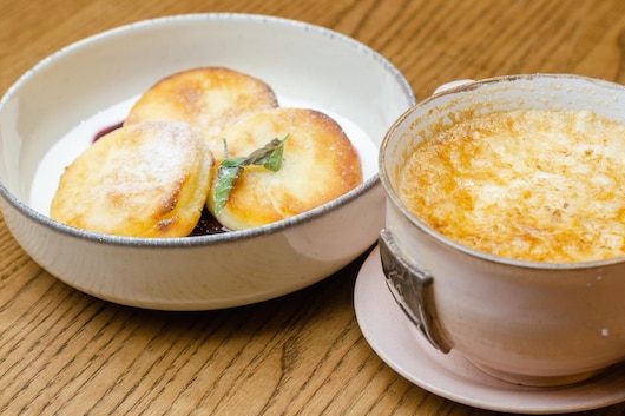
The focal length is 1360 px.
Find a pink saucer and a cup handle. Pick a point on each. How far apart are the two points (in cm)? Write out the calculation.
Pink saucer: at (495, 390), depth ≈ 51.0 cm
Cup handle: at (412, 290), depth ≈ 49.7 cm
Gap across the image ≈ 5.0 cm
Depth gap = 51.0 - 49.7 = 1.3 cm
Total distance = √(gap across the image² + depth gap²) = √(5.0² + 1.3²) = 5.2 cm
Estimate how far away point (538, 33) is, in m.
0.769
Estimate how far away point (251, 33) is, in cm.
71.9
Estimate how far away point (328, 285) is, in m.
0.589
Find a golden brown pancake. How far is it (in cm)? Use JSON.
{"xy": [137, 182], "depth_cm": 58.7}
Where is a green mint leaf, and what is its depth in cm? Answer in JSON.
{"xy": [241, 164], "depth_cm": 58.8}
